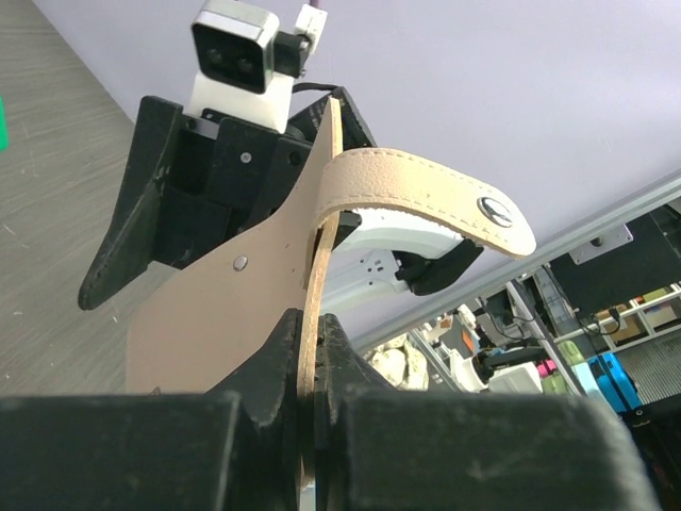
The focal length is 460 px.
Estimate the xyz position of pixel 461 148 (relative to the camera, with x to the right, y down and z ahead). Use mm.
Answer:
(209, -186, 815)

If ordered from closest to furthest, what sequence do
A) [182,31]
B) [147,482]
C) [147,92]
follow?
[147,482], [182,31], [147,92]

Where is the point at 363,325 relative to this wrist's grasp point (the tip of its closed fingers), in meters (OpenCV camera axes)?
(0.060, 0.134, 0.861)

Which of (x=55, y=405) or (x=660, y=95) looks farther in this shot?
(x=660, y=95)

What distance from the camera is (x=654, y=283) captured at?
93.4 centimetres

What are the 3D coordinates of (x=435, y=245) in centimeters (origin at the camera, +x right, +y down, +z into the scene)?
(10.7, -1.1, 53.1)

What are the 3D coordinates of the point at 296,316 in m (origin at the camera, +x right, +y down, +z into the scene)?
(-0.012, 0.017, 0.128)

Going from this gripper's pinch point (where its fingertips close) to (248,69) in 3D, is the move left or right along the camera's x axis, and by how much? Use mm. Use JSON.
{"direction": "left", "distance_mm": 38}

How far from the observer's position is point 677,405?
14.327ft

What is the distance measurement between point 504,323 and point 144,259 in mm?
1005

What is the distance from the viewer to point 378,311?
3.250 ft

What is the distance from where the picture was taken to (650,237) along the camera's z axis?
3.075 ft

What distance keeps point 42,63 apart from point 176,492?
3.036 ft

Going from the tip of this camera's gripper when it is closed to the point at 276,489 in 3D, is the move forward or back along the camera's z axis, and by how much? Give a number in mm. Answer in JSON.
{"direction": "back", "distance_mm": 89}

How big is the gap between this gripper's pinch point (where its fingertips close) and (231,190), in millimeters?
138

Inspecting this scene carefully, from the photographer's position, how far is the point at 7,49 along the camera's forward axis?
27.16 inches

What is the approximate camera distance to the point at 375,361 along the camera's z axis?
1.013 metres

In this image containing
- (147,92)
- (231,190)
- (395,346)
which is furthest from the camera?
(395,346)

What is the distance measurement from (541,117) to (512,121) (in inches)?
1.75

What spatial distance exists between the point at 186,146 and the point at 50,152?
53.0 centimetres

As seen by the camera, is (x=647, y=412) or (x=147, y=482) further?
(x=647, y=412)

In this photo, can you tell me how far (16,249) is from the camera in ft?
1.769

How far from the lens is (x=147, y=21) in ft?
2.625

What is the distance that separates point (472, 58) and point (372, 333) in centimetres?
57.0

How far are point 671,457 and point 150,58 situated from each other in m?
5.390

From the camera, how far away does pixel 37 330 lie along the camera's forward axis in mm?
514

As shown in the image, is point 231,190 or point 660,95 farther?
point 660,95
